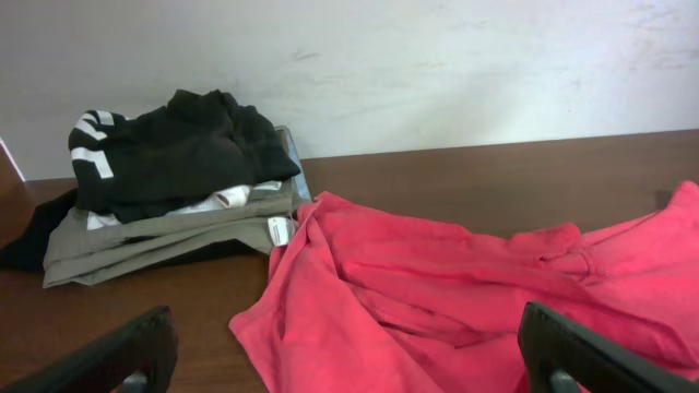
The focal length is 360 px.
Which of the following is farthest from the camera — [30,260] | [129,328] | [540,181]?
[540,181]

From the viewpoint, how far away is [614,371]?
0.204 ft

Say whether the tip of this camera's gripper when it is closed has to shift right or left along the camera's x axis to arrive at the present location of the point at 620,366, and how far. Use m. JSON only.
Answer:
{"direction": "right", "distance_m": 0.048}

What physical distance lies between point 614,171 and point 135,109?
2.465 feet

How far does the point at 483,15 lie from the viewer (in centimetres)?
53.4

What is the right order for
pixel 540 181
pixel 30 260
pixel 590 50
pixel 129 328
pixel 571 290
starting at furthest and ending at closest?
pixel 590 50 → pixel 540 181 → pixel 30 260 → pixel 571 290 → pixel 129 328

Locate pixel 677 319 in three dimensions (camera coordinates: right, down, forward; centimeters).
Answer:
(25.4, 9.5, 27.3)

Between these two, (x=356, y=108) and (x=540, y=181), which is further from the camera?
(x=356, y=108)

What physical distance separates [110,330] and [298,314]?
7.10 inches

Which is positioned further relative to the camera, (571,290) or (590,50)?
(590,50)

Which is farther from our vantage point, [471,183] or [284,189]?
[471,183]

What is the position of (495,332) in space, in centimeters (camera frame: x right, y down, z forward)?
(11.3, 10.5, 27.6)

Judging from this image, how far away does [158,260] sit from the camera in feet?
1.224

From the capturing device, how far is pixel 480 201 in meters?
0.470

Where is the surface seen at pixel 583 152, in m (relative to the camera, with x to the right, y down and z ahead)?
(0.387, -0.075, 0.586)

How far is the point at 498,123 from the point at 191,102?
493 mm

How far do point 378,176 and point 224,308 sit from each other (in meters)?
0.306

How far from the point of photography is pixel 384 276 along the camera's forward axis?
0.317 m

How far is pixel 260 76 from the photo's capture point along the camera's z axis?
0.561 meters

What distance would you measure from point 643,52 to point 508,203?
0.379 m

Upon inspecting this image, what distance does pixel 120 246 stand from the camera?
371 mm

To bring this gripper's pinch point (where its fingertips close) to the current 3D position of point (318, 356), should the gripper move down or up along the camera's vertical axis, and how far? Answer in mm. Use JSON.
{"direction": "down", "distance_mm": 80}

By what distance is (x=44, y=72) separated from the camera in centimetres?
54.3

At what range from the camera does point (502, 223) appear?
42.5 centimetres

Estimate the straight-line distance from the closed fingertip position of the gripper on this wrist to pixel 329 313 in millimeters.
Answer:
192

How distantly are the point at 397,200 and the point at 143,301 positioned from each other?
317 mm

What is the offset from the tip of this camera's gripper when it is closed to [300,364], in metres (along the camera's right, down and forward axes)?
(-0.035, 0.084, 0.155)
